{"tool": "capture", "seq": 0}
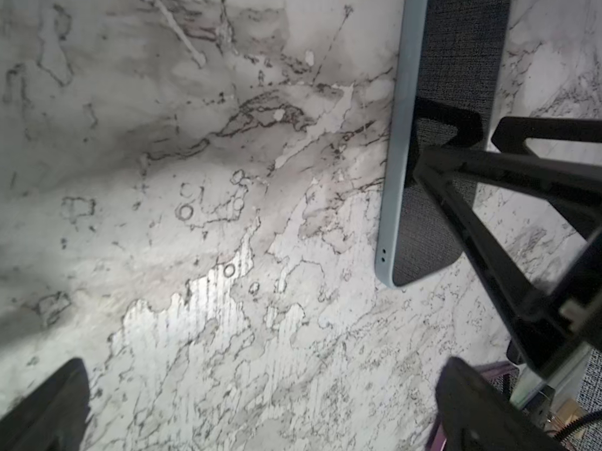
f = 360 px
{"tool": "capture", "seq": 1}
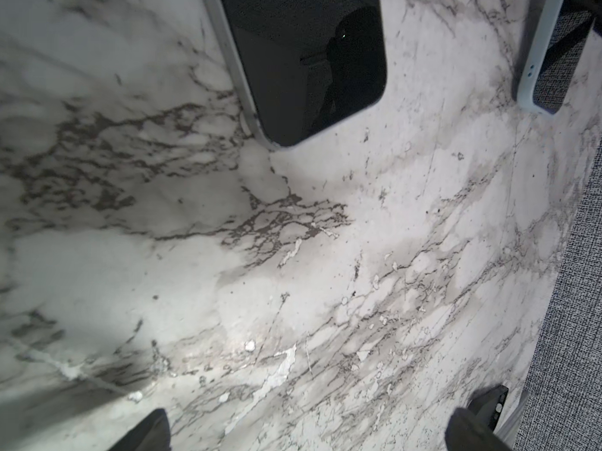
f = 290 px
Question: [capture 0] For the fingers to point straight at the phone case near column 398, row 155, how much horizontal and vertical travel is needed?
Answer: 6.8 centimeters right, 1.7 centimeters up

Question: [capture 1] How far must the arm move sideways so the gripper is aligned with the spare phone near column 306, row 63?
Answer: 0.2 centimeters right

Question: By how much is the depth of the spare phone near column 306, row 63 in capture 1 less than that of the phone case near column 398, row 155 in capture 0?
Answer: 6.9 centimeters

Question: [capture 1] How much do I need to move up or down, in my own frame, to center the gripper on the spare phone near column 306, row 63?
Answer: 10.1 centimeters up

